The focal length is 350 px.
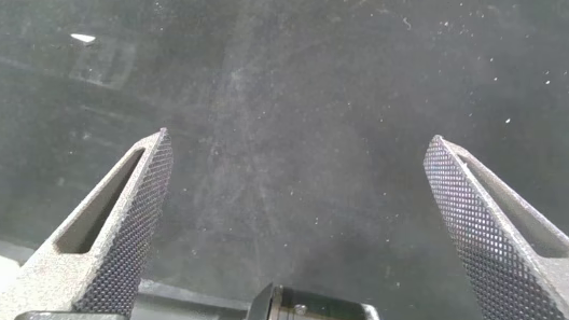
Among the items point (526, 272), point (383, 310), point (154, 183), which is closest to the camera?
point (526, 272)

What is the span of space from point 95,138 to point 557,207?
0.390 m

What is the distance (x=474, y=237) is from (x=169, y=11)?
0.307 m

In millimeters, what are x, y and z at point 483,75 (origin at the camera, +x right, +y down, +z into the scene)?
(170, -72, 305)

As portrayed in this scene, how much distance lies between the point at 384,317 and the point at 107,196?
24.9 centimetres

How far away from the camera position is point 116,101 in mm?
300

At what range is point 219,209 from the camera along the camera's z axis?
28.8 centimetres

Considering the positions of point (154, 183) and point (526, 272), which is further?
point (154, 183)

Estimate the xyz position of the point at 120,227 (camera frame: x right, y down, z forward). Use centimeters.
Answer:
(-4.4, 1.8, 9.1)

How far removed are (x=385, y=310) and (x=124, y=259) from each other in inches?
9.53

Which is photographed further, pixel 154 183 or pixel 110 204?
pixel 154 183

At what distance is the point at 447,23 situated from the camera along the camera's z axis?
311mm

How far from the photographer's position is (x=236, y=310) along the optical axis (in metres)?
0.289

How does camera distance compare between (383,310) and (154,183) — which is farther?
(383,310)

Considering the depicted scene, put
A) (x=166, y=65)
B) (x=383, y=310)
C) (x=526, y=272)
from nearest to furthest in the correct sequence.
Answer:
(x=526, y=272)
(x=383, y=310)
(x=166, y=65)

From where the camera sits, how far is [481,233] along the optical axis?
101 mm

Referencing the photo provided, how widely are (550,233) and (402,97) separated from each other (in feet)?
0.735

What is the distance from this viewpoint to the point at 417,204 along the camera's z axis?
0.951 ft

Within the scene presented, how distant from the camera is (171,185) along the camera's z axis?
29.1cm

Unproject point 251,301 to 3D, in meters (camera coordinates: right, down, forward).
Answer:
(-0.027, 0.115, 0.282)

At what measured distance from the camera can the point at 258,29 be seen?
31.0cm

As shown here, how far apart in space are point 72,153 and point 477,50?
0.362m

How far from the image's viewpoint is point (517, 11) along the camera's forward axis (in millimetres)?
313
